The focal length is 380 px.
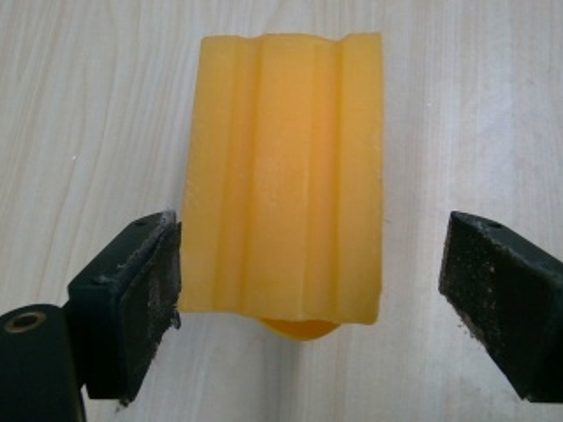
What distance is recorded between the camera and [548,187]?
20.9 cm

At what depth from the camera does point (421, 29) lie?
0.24m

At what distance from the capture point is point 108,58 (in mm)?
257

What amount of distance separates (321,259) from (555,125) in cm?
17.9

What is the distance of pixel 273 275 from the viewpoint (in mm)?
127

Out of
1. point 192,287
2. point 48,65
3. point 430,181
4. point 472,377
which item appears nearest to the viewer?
point 192,287

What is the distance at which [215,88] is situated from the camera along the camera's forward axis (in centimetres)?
14.5

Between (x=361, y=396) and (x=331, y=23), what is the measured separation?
0.725 ft

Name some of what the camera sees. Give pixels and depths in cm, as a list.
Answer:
- block (284, 176): 13.4 cm

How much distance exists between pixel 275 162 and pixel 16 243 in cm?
19.4

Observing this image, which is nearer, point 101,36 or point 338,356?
point 338,356

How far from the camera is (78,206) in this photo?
9.26 inches

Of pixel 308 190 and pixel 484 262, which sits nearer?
pixel 484 262

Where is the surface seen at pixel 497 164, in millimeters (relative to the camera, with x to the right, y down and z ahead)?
(121, -26, 215)

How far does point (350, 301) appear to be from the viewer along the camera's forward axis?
124 millimetres

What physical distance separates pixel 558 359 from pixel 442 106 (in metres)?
0.19

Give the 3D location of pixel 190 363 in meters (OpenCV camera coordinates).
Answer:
(-0.050, 0.083, 0.208)

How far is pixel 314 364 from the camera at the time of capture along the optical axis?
0.20 meters
